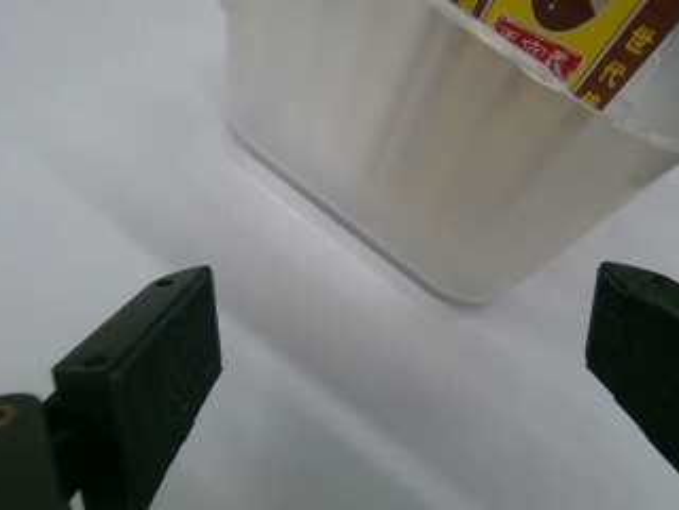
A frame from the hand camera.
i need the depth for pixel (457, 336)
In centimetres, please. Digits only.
16.9
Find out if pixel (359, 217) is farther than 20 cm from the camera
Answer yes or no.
No
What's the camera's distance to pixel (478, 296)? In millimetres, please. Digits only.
165
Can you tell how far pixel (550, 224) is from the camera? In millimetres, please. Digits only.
125
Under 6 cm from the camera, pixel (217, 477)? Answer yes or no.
No
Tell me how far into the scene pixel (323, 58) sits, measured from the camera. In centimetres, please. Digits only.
13.3
